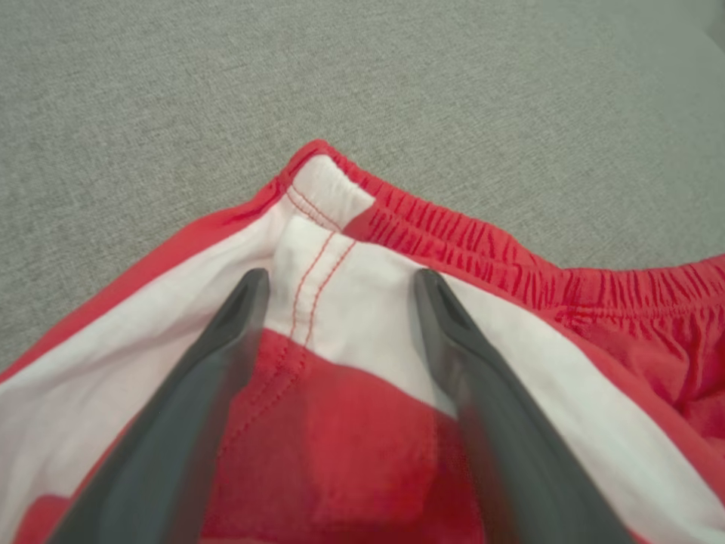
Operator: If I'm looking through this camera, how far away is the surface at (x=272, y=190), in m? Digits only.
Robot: 0.120
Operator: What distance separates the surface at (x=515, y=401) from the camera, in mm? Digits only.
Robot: 69
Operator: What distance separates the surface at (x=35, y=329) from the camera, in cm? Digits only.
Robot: 9.1
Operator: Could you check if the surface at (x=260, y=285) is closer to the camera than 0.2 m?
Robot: Yes
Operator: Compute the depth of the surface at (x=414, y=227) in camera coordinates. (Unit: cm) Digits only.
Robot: 12.4
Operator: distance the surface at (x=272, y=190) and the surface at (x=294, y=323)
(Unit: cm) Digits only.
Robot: 4.7
